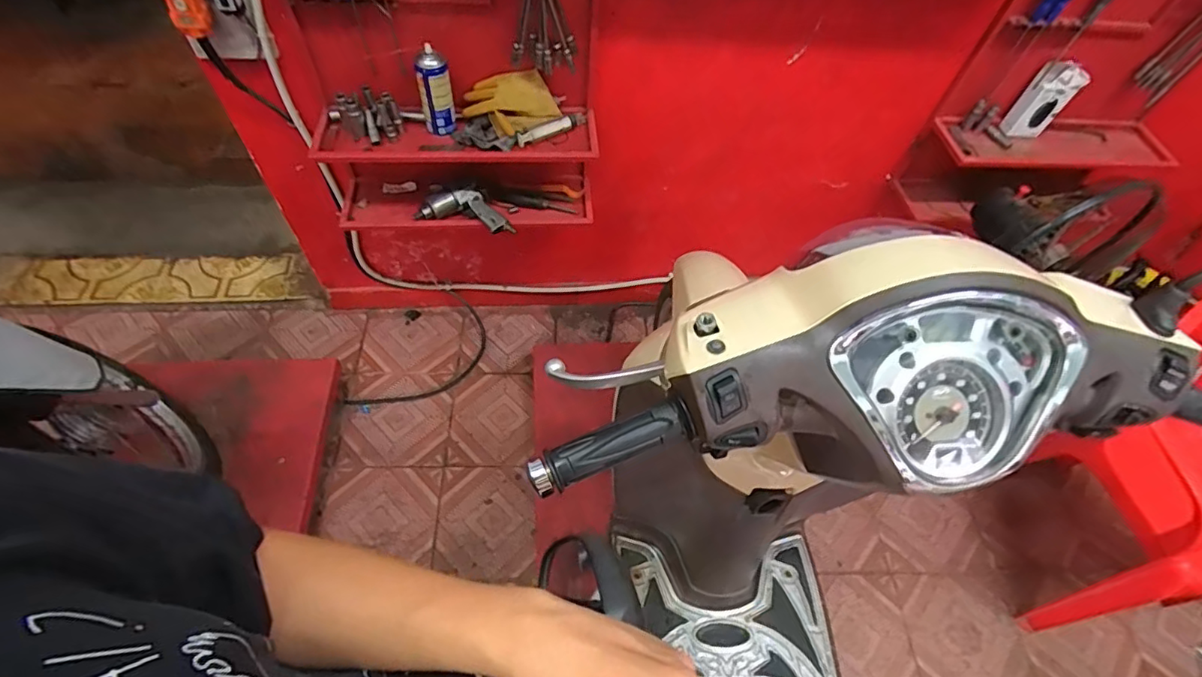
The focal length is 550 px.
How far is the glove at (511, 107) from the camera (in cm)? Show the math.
Opposite edges: (463, 117), (545, 83)
Actual span ~ 18.9 cm
Apparent span = sqrt((545 - 463)**2 + (117 - 83)**2) = 89 px
Distance from the camera = focal length * actual span / apparent span = 550 * 18.9 / 89 = 116.8 cm
